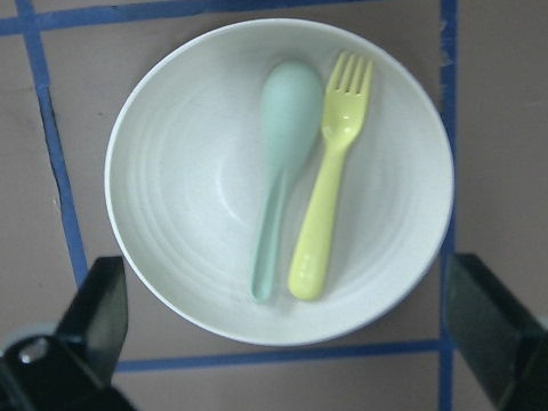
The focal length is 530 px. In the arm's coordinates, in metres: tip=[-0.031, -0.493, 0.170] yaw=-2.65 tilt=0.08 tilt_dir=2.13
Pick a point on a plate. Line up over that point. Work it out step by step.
Plate: pixel (186, 195)
Where the gripper would land: (271, 128)
Error right in the picture ≈ -0.053 m
Error up in the picture ≈ -0.046 m
Picture right, in the arm's axes = (cos(yaw), sin(yaw)) = (cos(-2.65), sin(-2.65)) = (-0.882, -0.472)
Picture up, in the arm's axes = (-sin(yaw), cos(yaw)) = (0.472, -0.882)
Move = error right × picture right + error up × picture up = -0.053 × (-0.882, -0.472) + (-0.046) × (0.472, -0.882) = (0.025, 0.066) m
Goal = tip + move = (-0.031, -0.493) + (0.025, 0.066) = (-0.006, -0.427) m
Length of the move = √(0.025² + 0.066²) = 0.071 m
Lined up before the move (within 0.02 m)? 0.071 ≥ 0.02, so no
